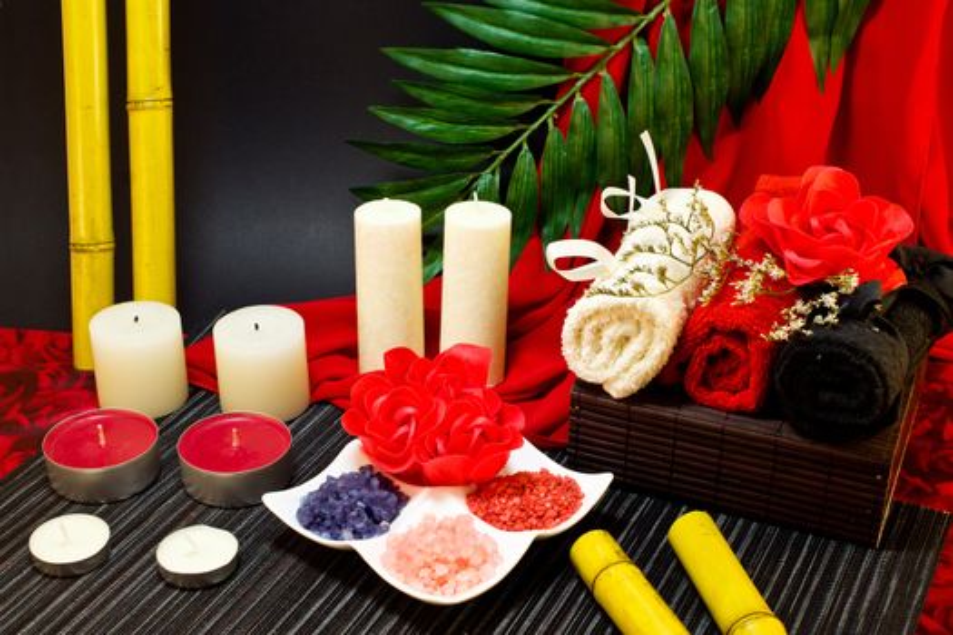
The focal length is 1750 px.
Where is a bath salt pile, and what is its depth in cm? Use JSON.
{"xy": [442, 556], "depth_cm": 85.4}
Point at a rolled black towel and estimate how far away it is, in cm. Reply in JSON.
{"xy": [843, 380], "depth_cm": 86.2}
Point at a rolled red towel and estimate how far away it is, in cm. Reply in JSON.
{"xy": [730, 341], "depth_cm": 90.0}
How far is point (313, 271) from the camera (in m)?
1.19
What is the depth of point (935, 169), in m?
1.05
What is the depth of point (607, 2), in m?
1.03
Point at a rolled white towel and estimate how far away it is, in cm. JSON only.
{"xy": [645, 291], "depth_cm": 90.6}
